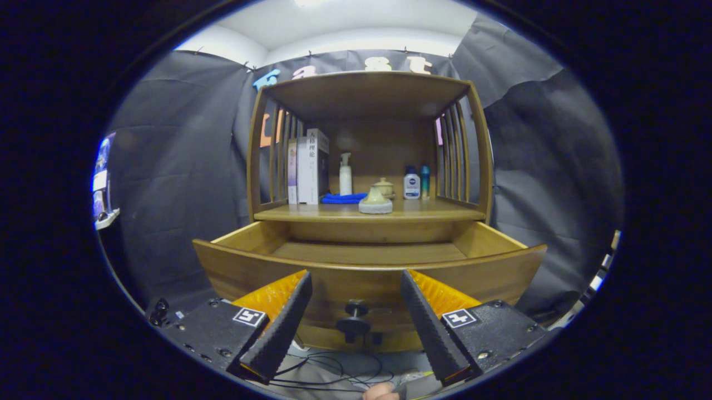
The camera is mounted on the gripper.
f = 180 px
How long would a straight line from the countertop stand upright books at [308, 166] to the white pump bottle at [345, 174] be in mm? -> 158 millimeters
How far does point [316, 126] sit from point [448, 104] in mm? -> 521 millimeters
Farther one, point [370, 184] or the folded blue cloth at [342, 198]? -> point [370, 184]
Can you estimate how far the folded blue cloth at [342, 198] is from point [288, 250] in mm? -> 244 millimeters
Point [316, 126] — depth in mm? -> 669 millimeters
